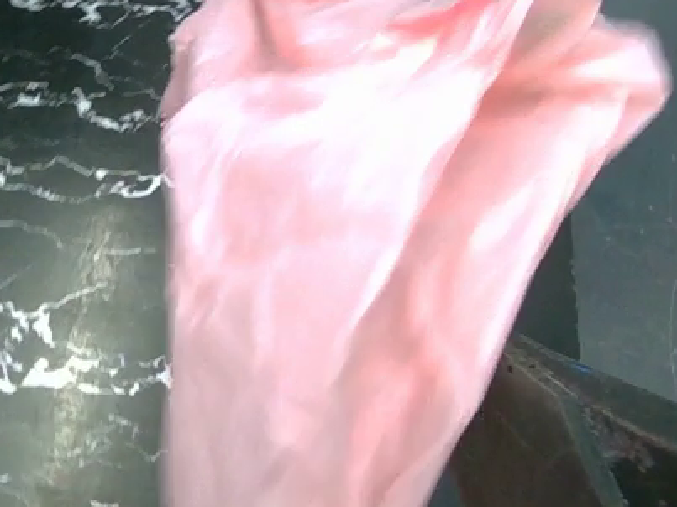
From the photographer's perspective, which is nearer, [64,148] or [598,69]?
[598,69]

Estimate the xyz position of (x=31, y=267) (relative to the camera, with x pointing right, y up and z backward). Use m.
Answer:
(-0.198, -0.010, -0.444)

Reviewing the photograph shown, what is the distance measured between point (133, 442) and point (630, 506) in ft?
1.244

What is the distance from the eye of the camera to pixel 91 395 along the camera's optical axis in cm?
42.5

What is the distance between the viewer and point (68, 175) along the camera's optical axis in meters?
0.472

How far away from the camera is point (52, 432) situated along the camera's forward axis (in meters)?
0.412

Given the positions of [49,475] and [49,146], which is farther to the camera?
[49,146]

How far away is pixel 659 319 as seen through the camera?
52.4 centimetres

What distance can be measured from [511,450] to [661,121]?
53.5 cm

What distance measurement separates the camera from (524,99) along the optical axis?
0.122m

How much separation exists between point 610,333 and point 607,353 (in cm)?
1.5

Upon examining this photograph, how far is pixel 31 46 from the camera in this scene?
0.503 m

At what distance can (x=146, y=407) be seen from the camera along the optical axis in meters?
0.431

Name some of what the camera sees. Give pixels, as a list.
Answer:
- bag [356, 286]

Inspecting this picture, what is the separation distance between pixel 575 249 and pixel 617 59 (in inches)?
16.69

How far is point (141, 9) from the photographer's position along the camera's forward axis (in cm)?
53.4

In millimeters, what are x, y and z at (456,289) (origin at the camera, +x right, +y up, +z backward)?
(17, -5, -111)

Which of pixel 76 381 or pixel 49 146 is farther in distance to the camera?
pixel 49 146
